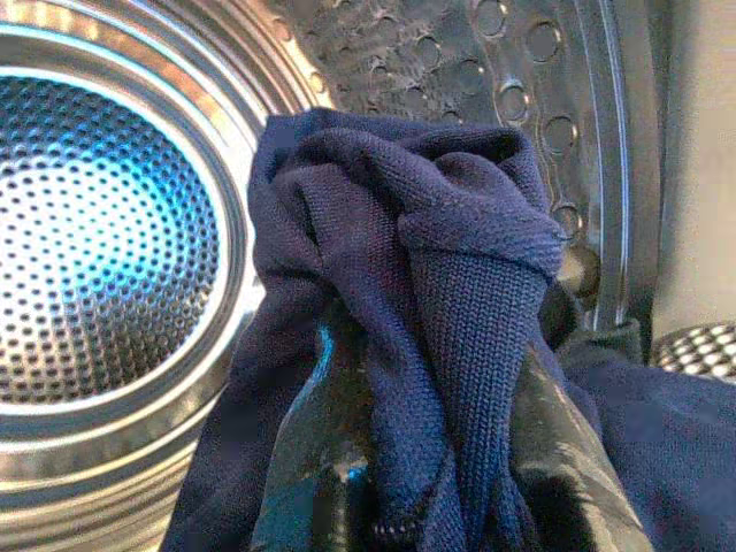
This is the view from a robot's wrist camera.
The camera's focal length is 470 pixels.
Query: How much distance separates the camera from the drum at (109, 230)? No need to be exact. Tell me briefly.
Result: Around 484 mm.
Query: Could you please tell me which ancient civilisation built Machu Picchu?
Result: The Inca
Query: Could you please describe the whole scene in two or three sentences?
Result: Dark blue fabric is bunched up between two dark gripper fingers in the middle of the view. Around it are shiny metal surfaces that look like the inside of a washing machine or dryer. A panel full of small holes is on the left, and a metal wall with raised round bumps is at the upper right.
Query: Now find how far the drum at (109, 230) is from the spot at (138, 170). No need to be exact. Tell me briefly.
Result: Somewhere around 69 mm.
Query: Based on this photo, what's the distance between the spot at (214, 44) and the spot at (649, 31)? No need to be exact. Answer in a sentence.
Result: They're about 407 mm apart.
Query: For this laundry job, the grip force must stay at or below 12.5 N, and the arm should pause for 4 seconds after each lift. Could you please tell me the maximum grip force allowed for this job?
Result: The maximum grip force allowed is 12.5 N.
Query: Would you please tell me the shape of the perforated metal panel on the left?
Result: The perforated metal panel is round.
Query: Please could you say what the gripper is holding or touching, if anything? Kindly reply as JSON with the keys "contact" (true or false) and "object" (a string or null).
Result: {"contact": true, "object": "dark blue fabric"}
